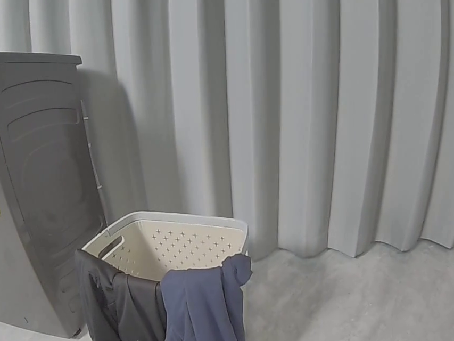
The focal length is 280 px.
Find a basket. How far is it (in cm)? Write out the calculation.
Pixel: (146, 243)
Edge pixels: (88, 242), (244, 251)
Size in pixels = √((244 − 88)² + (251 − 242)²) = 156 px
Physical size ≈ 40.9 cm
Depth = focal length × physical size ÷ size in pixels = 280 × 40.9 ÷ 156 = 73.4 cm
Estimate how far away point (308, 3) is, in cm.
76.1
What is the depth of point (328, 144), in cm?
96.2
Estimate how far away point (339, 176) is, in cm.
102.9
